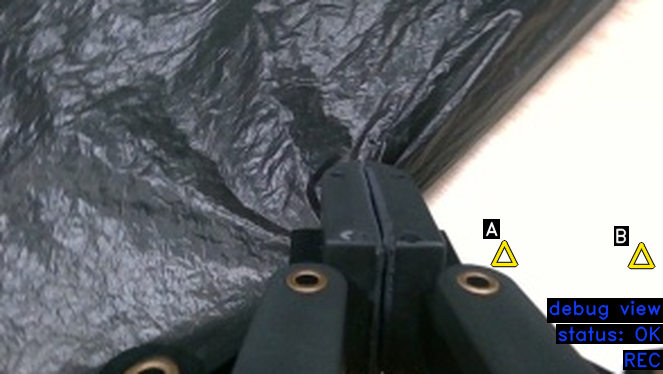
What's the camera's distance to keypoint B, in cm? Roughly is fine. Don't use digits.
Thirteen centimetres.
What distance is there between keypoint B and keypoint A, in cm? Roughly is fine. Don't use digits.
Three centimetres.
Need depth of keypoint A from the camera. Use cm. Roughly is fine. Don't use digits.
Thirteen centimetres.
